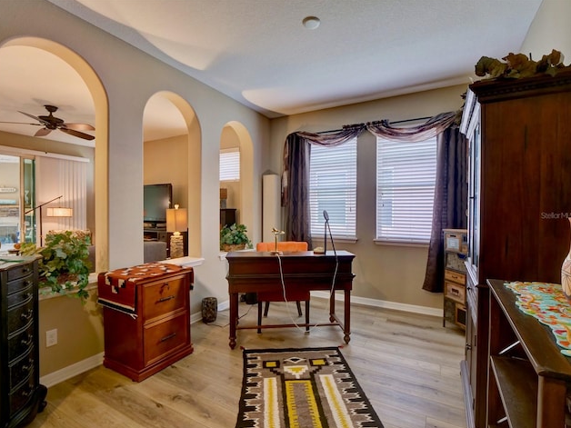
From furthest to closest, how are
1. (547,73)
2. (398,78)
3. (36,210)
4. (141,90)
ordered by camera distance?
1. (36,210)
2. (398,78)
3. (141,90)
4. (547,73)

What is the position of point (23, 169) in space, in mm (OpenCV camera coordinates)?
(-5206, -884, 5543)

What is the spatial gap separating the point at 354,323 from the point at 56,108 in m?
5.18

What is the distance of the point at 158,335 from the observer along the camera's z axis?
2.21 metres

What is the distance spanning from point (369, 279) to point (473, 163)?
2.37 m

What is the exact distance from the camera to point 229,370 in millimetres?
2227

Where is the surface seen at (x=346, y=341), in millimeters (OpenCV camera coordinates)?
(583, 1208, 2652)

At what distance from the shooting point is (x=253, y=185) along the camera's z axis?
4.24 meters

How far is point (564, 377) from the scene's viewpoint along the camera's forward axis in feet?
2.05

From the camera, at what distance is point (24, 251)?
1.95 m

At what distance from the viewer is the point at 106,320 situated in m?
2.26

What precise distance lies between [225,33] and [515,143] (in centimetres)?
225

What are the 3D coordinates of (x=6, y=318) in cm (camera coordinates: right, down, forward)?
(-148, 56, 148)

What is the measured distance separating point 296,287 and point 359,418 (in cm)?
115

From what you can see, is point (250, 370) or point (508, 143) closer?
point (508, 143)

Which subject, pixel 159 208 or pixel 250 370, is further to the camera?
pixel 159 208

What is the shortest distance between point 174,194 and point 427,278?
4967mm

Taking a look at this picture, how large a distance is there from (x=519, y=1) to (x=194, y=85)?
2.95m

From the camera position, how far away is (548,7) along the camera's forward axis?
1.87 metres

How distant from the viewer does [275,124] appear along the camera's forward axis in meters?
4.54

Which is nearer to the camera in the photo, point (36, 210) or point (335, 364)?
point (335, 364)

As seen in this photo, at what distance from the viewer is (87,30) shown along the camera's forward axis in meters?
2.21

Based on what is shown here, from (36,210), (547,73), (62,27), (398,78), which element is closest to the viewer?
(547,73)
